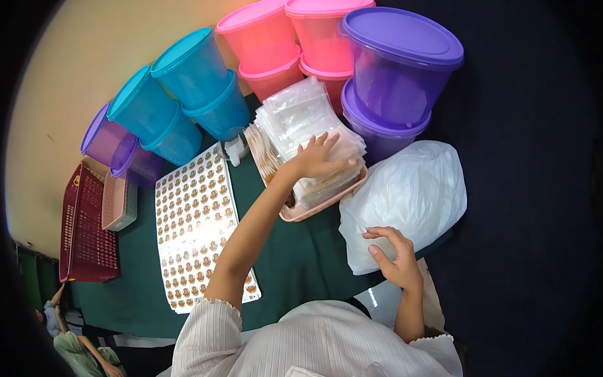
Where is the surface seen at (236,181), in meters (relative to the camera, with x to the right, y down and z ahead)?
(-0.198, -0.021, 0.576)

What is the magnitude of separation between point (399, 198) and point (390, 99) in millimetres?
184

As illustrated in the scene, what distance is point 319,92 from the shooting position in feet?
1.35

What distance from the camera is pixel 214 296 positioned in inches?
8.78

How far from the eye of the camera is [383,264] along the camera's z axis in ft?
0.83

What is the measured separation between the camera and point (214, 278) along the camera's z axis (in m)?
0.25

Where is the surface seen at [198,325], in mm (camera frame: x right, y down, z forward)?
(-128, 170, 174)

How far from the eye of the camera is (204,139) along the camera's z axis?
2.182ft

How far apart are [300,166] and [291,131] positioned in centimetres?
15.1

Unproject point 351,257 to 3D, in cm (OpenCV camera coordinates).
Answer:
(10.1, 14.1, 37.6)

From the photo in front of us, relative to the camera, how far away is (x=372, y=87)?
0.30m

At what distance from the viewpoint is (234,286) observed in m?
0.25

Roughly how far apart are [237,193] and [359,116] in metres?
0.39

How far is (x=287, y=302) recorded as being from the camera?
0.43m

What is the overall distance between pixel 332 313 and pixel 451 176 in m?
0.36

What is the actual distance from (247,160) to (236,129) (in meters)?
0.12

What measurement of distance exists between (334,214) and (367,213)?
0.13 metres

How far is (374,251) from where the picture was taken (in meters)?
0.27
